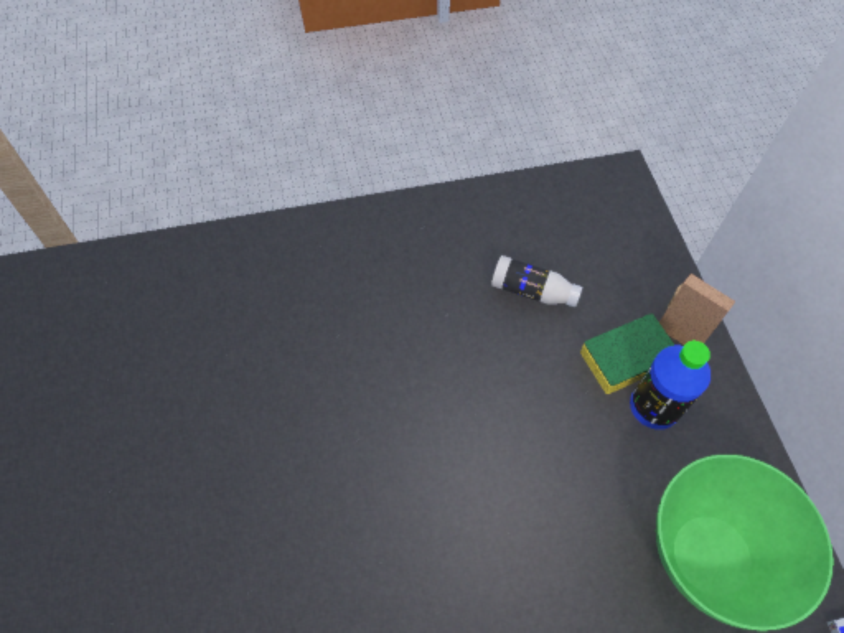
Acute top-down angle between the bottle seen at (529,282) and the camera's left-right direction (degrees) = 21
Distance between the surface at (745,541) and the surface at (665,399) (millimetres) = 194
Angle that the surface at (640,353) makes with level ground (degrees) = 0
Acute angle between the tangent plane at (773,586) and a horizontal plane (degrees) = 58
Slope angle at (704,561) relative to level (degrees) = 0
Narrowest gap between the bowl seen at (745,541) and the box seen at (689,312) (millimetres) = 179
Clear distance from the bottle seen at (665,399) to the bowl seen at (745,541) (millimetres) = 70
